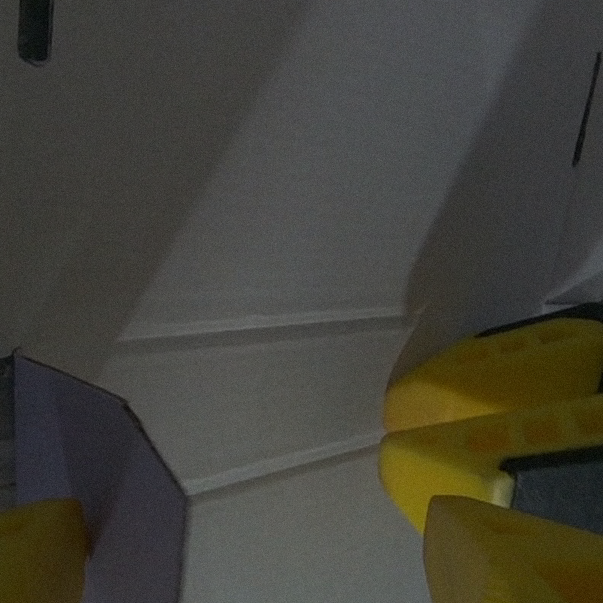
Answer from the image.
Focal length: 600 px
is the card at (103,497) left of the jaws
yes
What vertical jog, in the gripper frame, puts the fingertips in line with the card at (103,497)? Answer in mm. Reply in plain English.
7 mm up in the tool frame.
